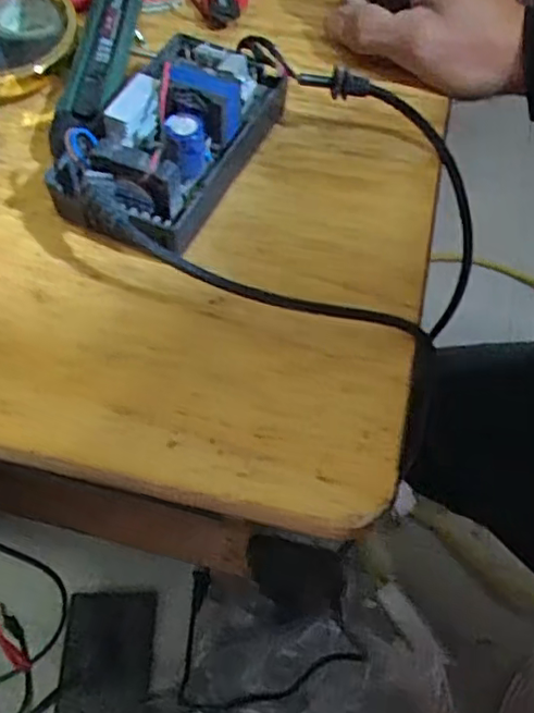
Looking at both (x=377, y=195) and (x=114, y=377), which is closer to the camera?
(x=114, y=377)

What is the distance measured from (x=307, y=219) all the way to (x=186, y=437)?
131 mm

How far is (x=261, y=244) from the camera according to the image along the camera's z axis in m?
0.325

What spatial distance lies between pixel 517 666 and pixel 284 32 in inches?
26.32

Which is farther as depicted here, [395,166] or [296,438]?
[395,166]

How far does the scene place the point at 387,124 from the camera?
37.2 cm

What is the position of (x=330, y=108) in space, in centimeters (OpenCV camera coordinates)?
(3.6, -14.0, 37.3)

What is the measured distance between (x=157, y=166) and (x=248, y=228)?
6.1 centimetres

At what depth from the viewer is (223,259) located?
0.322 meters

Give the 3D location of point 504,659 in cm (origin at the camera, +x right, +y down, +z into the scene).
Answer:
(25.8, 32.9, 71.8)

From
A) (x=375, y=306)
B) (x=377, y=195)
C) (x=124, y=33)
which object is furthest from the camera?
(x=124, y=33)

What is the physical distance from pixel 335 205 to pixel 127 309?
0.120 metres

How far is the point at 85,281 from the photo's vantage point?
1.014 ft

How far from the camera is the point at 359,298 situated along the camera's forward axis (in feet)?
1.027

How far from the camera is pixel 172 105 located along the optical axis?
314 millimetres

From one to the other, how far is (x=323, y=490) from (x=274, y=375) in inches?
2.19

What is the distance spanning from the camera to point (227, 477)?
264mm

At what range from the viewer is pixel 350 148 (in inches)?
14.31

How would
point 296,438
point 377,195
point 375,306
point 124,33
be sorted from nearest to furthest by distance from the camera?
point 296,438 → point 375,306 → point 377,195 → point 124,33

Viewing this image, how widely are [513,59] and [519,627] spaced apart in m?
0.610

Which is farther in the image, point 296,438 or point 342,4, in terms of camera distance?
point 342,4

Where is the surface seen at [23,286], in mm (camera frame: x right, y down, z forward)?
(-113, -32, 306)

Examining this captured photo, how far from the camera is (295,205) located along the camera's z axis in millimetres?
340
